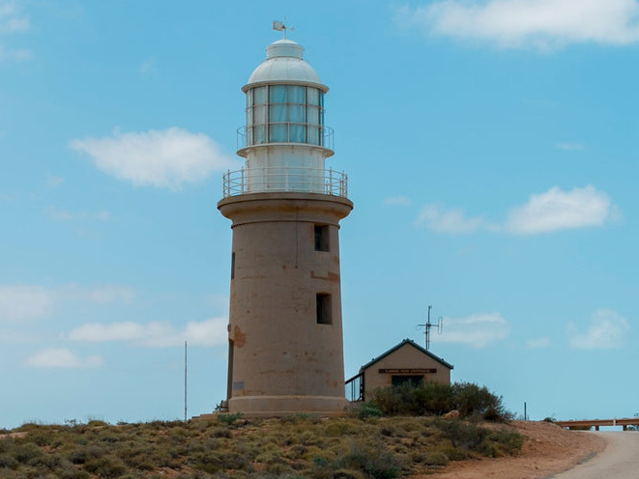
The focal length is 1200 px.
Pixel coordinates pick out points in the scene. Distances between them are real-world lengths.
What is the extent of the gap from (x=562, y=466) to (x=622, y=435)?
9887mm

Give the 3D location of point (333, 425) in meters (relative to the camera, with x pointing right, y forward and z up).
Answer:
(0.35, 30.60, -4.79)

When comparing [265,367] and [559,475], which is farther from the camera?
[265,367]

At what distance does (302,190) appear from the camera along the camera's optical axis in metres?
35.0

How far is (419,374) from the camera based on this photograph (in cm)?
4597

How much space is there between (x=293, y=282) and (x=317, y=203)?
2.40m

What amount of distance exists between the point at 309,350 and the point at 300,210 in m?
4.08

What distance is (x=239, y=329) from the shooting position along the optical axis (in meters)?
35.3

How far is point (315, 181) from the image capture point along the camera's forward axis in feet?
116

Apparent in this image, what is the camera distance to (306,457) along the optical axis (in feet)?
87.5

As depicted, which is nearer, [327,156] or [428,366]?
[327,156]

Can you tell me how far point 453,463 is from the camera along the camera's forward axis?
28.6 metres

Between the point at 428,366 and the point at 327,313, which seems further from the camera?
the point at 428,366

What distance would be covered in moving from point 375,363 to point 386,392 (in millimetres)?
7224

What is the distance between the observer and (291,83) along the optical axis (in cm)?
3496

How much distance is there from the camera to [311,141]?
3554cm

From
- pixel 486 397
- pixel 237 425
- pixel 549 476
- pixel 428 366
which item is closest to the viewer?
pixel 549 476

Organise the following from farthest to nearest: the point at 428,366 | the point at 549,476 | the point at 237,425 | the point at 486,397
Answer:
the point at 428,366
the point at 486,397
the point at 237,425
the point at 549,476

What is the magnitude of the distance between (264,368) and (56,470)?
12.9 meters

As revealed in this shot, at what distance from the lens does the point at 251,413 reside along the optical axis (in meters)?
34.3

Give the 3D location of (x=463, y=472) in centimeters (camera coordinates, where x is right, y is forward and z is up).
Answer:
(332, 2724, -539)

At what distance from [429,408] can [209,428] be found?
9598 mm

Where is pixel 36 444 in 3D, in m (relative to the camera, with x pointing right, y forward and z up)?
(-5.88, 25.18, -4.28)
